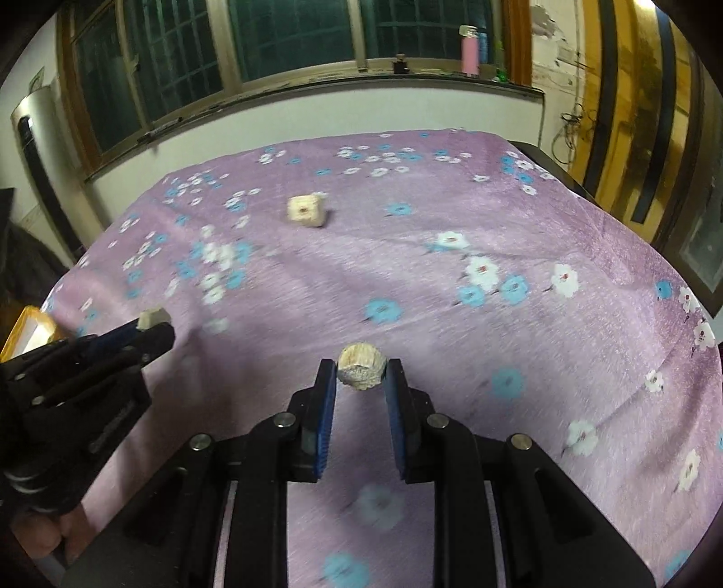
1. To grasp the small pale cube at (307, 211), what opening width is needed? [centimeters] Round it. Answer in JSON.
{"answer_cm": 4}
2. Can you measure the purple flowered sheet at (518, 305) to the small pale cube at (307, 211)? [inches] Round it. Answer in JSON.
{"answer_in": 7}
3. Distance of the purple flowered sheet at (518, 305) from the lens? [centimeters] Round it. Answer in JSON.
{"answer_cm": 16}
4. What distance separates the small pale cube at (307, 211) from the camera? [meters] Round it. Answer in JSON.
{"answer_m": 0.24}
